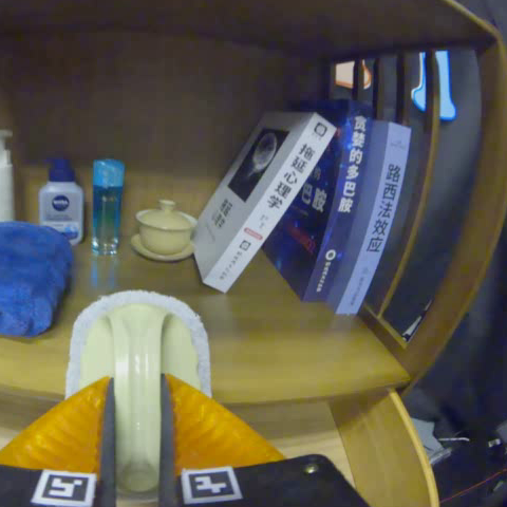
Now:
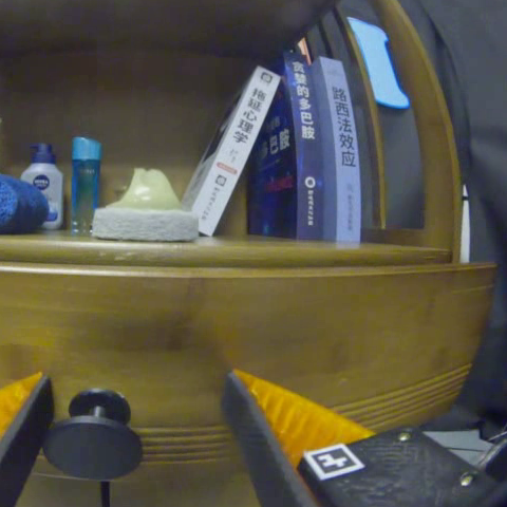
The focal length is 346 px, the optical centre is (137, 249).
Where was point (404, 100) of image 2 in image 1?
[454, 113]
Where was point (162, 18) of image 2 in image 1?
[206, 12]
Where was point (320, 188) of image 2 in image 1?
[338, 261]
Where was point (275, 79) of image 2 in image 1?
[329, 132]
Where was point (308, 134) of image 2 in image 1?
[345, 207]
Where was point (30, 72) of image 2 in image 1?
[39, 57]
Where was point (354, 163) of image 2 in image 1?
[379, 247]
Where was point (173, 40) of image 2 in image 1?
[214, 30]
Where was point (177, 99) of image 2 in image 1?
[211, 100]
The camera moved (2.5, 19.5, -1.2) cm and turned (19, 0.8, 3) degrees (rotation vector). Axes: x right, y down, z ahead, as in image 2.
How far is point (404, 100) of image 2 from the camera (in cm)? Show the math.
Same point in image 1: (454, 113)
Lens distortion: too large to triangulate
Depth by eye ~ 57.9 cm
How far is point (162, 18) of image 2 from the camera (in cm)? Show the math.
Same point in image 1: (206, 12)
Lens distortion: too large to triangulate
Depth by eye ~ 40.9 cm
